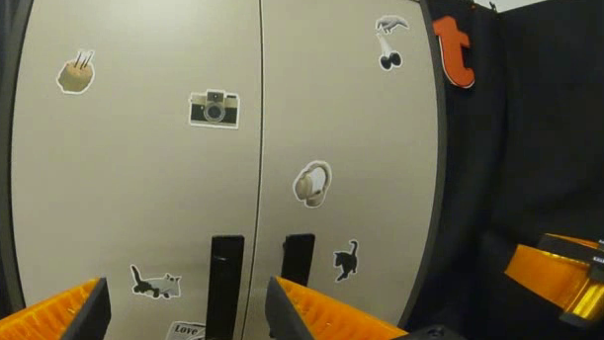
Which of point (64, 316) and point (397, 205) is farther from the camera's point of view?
point (397, 205)

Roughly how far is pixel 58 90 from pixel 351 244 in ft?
1.18

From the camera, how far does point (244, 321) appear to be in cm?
31.6

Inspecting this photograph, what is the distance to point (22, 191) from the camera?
208 mm

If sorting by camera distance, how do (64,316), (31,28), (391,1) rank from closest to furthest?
1. (64,316)
2. (31,28)
3. (391,1)

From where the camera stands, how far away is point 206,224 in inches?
11.21

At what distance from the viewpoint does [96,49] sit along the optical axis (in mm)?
225

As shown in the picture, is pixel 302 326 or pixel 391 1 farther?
pixel 391 1

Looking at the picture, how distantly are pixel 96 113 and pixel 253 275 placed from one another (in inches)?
9.55

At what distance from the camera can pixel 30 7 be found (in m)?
0.19

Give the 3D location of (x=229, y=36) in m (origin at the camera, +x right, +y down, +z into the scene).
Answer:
(-0.063, -0.147, 0.276)

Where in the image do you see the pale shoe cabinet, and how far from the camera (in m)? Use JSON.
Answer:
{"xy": [151, 178], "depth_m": 0.260}

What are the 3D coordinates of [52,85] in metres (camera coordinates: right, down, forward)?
(-0.221, -0.088, 0.210)

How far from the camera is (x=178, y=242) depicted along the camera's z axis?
10.87 inches

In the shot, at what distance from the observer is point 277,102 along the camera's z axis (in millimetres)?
302

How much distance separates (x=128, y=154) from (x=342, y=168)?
218 millimetres

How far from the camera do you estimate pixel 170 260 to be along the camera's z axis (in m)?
0.28

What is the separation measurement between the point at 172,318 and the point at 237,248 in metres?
0.12
